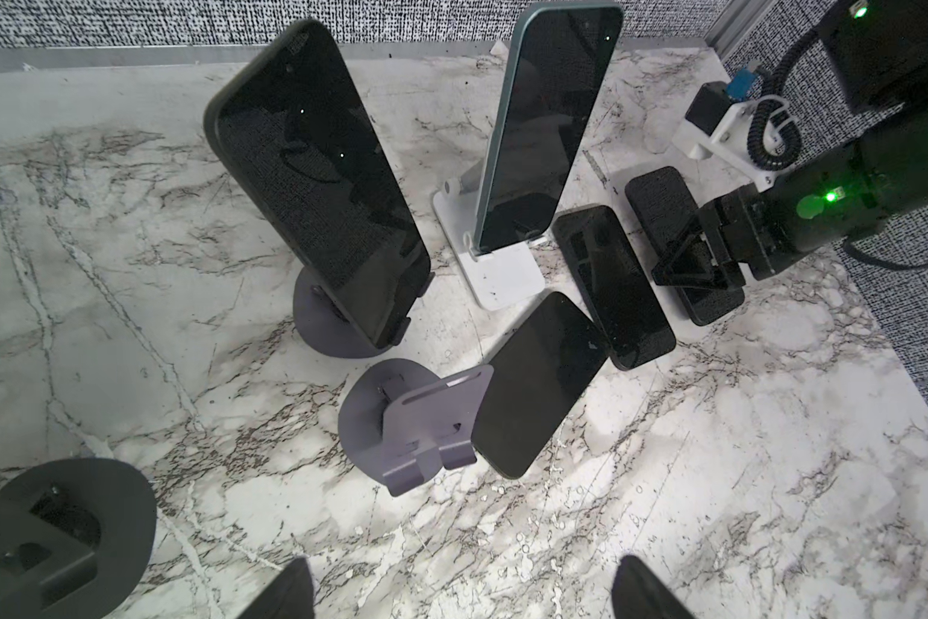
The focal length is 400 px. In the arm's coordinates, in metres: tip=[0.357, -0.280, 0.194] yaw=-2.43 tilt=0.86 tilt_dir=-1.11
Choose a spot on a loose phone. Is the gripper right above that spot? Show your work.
Loose phone: pixel (537, 386)
Spot straight below the gripper: (377, 540)
Gap right in the picture ~ 0.116 m
Gap up in the picture ~ 0.103 m
Picture right, in the arm's axes = (cos(yaw), sin(yaw)) = (cos(-2.43), sin(-2.43)) = (-0.757, -0.653)
Picture up, in the arm's axes = (-sin(yaw), cos(yaw)) = (0.653, -0.757)
Move = gap right * picture right + gap up * picture up = 0.116 * (-0.757, -0.653) + 0.103 * (0.653, -0.757) = (-0.021, -0.154) m
Goal = tip + move = (0.357, -0.280) + (-0.021, -0.154) = (0.336, -0.434) m
Distance to move = sqrt((-0.021)**2 + (-0.154)**2) = 0.155 m
Lined up (within 0.02 m)? 0.155 >= 0.02, so no
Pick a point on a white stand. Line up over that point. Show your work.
White stand: pixel (505, 279)
Spot straight below the gripper: (377, 540)
Gap right in the picture ~ 0.094 m
Gap up in the picture ~ 0.189 m
Picture right, in the arm's axes = (cos(yaw), sin(yaw)) = (cos(-2.43), sin(-2.43)) = (-0.757, -0.653)
Picture up, in the arm's axes = (-sin(yaw), cos(yaw)) = (0.653, -0.757)
Move = gap right * picture right + gap up * picture up = 0.094 * (-0.757, -0.653) + 0.189 * (0.653, -0.757) = (0.052, -0.204) m
Goal = tip + move = (0.357, -0.280) + (0.052, -0.204) = (0.409, -0.484) m
Distance to move = sqrt(0.052**2 + (-0.204)**2) = 0.211 m
Already lined up (within 0.02 m)? 0.211 >= 0.02, so no
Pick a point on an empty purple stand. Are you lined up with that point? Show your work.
Empty purple stand: pixel (411, 417)
Spot straight below the gripper: (377, 540)
Gap right in the picture ~ 0.004 m
Gap up in the picture ~ 0.056 m
Picture right, in the arm's axes = (cos(yaw), sin(yaw)) = (cos(-2.43), sin(-2.43)) = (-0.757, -0.653)
Picture up, in the arm's axes = (-sin(yaw), cos(yaw)) = (0.653, -0.757)
Move = gap right * picture right + gap up * picture up = 0.004 * (-0.757, -0.653) + 0.056 * (0.653, -0.757) = (0.034, -0.045) m
Goal = tip + move = (0.357, -0.280) + (0.034, -0.045) = (0.391, -0.325) m
Distance to move = sqrt(0.034**2 + (-0.045)**2) = 0.056 m
Lined up (within 0.02 m)? 0.056 >= 0.02, so no
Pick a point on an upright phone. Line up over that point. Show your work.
Upright phone: pixel (316, 186)
Spot straight below the gripper: (377, 540)
Gap right in the picture ~ -0.050 m
Gap up in the picture ~ 0.145 m
Picture right, in the arm's axes = (cos(yaw), sin(yaw)) = (cos(-2.43), sin(-2.43)) = (-0.757, -0.653)
Picture up, in the arm's axes = (-sin(yaw), cos(yaw)) = (0.653, -0.757)
Move = gap right * picture right + gap up * picture up = -0.050 * (-0.757, -0.653) + 0.145 * (0.653, -0.757) = (0.133, -0.077) m
Goal = tip + move = (0.357, -0.280) + (0.133, -0.077) = (0.490, -0.357) m
Distance to move = sqrt(0.133**2 + (-0.077)**2) = 0.154 m
Already lined up (within 0.02 m)? 0.154 >= 0.02, so no
